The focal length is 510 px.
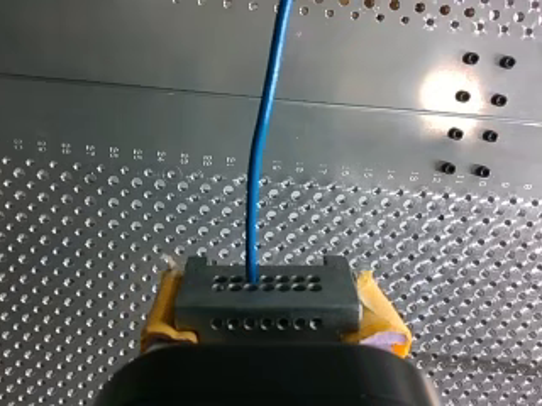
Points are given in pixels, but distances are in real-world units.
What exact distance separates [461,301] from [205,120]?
290 millimetres

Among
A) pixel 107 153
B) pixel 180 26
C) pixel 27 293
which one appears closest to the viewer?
pixel 180 26

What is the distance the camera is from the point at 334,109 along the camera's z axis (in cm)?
42.9

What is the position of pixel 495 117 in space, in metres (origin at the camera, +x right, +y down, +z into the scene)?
(0.187, -0.071, 0.435)

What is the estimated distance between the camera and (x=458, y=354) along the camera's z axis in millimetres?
499

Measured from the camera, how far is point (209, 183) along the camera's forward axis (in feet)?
1.458

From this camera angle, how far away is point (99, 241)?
45.6 centimetres

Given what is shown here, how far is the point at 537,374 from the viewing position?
1.669 feet

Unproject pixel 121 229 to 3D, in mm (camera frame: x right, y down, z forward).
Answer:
(-134, 24, 453)

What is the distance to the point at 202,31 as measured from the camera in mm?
409

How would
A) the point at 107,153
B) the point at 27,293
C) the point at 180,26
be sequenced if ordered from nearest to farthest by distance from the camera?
the point at 180,26
the point at 107,153
the point at 27,293

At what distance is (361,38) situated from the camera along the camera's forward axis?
0.414 m

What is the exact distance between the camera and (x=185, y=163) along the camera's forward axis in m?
0.439

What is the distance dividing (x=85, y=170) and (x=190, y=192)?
0.092 metres

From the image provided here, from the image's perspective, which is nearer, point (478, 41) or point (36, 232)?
point (478, 41)

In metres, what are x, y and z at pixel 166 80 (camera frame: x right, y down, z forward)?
(-0.085, -0.100, 0.419)

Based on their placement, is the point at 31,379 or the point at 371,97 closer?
the point at 371,97

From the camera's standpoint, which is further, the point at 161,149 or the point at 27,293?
the point at 27,293

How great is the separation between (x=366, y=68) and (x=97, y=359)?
1.201ft

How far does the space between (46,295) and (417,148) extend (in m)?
0.360

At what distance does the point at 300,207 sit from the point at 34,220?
23.6 cm

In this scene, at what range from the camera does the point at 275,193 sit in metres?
0.451

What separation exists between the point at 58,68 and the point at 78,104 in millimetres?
31
